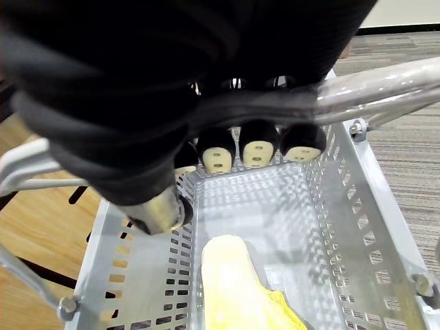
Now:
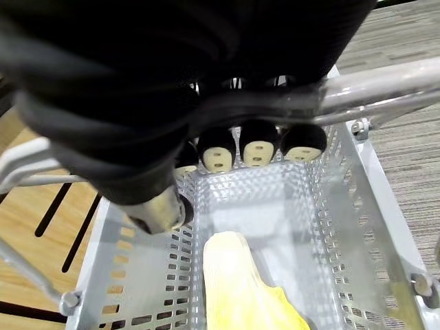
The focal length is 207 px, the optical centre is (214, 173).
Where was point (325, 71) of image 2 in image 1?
on the gripper
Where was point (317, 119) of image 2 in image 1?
on the gripper
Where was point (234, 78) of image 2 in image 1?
on the gripper
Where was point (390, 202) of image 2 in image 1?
moved
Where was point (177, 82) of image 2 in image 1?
on the gripper
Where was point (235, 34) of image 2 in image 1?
on the gripper
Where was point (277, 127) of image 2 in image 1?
on the gripper
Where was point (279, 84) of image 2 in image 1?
on the gripper
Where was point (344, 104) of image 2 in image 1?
on the gripper
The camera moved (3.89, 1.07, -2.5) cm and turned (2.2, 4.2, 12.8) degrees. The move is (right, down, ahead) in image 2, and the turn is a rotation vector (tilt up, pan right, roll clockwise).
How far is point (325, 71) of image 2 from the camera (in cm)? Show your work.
Match in image 1: it moves with the camera, so can't triangulate
Estimated depth: about 6.9 cm
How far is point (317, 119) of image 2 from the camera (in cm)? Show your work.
Match in image 1: it moves with the camera, so can't triangulate
Estimated depth: about 7.8 cm
